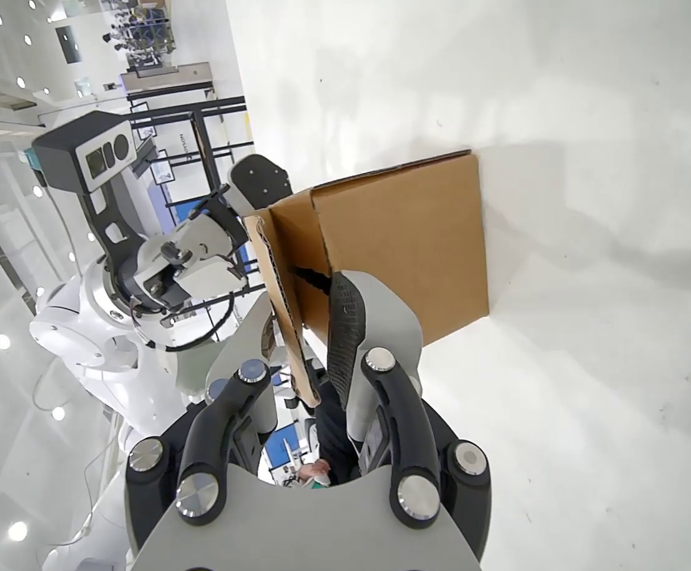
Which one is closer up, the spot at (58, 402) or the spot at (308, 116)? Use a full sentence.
Between the spot at (308, 116) and the spot at (58, 402), the nearer to the camera turns out to be the spot at (308, 116).

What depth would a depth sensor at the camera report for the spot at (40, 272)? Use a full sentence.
The distance between the lens and the spot at (40, 272) is 3.82 m.

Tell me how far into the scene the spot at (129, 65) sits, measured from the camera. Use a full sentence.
Seen from the camera, the spot at (129, 65) lies at a depth of 3.67 m.

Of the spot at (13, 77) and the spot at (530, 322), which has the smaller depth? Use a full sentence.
Out of the spot at (13, 77) and the spot at (530, 322), closest to the camera is the spot at (530, 322).

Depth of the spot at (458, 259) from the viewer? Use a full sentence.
Looking through the camera, the spot at (458, 259) is about 0.14 m away.

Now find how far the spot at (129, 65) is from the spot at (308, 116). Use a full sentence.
A straight line from the spot at (308, 116) to the spot at (129, 65) would be 5.33 m long.

